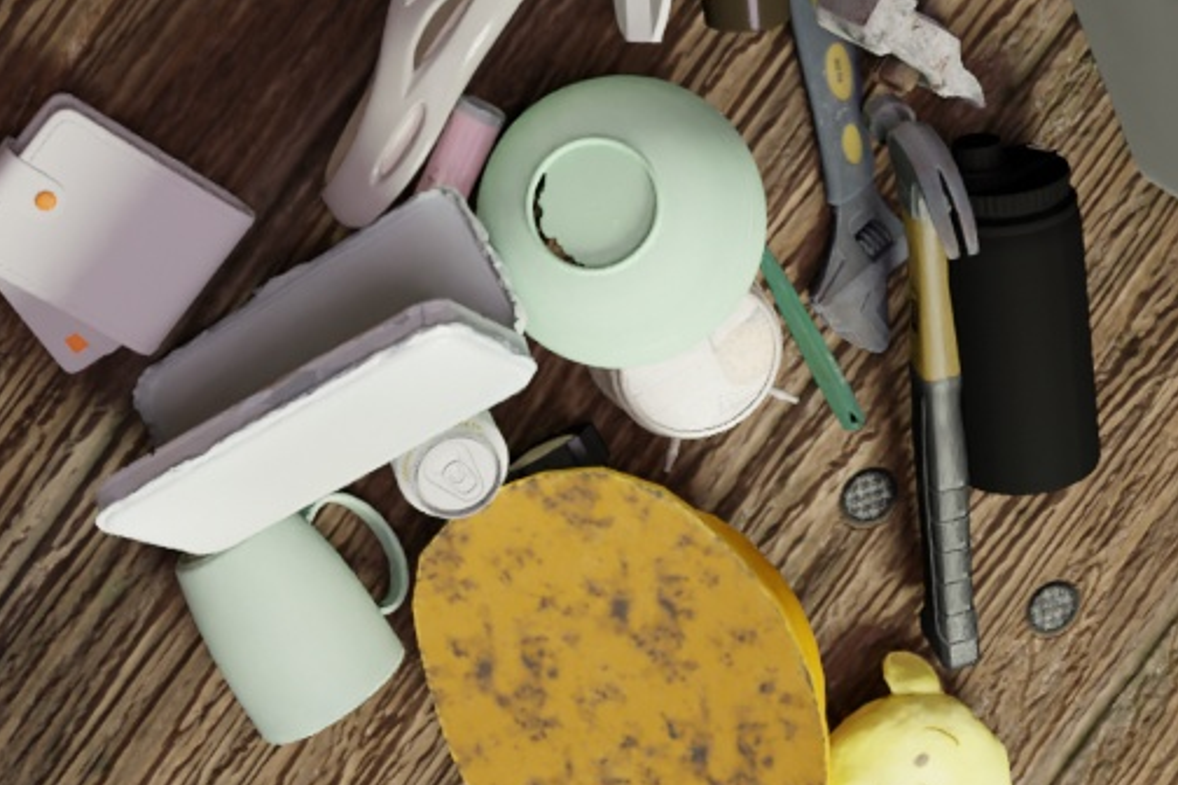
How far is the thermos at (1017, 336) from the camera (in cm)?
119.3
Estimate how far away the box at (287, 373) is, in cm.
103.4
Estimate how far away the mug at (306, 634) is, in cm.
110.4
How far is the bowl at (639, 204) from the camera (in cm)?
106.6
